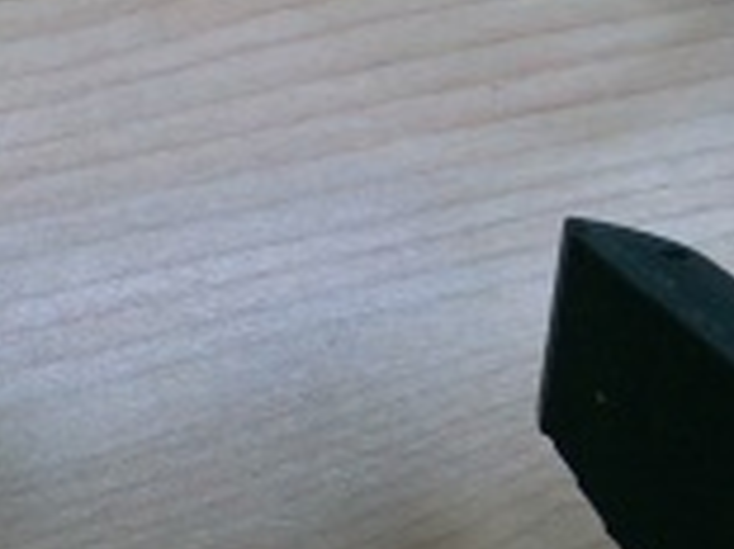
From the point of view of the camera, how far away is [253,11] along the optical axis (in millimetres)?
147

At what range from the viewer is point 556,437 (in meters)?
0.114

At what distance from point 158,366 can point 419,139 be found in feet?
0.163

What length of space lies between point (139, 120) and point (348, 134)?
2.9cm

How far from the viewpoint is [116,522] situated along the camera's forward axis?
111 millimetres

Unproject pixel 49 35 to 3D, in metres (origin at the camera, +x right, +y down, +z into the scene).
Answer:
(-0.044, -0.033, 0.136)

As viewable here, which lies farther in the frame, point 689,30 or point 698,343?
point 689,30

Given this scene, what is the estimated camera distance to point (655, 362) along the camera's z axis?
0.289ft

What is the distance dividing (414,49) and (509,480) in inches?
2.47

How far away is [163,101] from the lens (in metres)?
0.137

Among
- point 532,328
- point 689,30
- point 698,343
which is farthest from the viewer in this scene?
point 689,30

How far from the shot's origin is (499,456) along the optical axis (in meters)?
0.128

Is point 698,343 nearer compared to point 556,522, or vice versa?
point 698,343

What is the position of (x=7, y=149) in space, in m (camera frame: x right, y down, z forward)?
(-0.046, -0.016, 0.127)

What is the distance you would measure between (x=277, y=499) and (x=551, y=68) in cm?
7.7

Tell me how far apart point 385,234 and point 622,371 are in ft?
0.166

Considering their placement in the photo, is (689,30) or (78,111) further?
(689,30)

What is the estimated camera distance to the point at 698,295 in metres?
0.088

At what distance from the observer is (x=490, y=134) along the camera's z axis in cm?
14.9

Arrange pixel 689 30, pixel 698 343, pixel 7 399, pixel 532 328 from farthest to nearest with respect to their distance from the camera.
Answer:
pixel 689 30 → pixel 532 328 → pixel 7 399 → pixel 698 343

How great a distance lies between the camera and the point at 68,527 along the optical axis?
0.110m

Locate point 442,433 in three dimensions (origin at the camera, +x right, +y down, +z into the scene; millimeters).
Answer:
(8, 19, 127)

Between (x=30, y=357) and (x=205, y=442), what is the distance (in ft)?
0.075
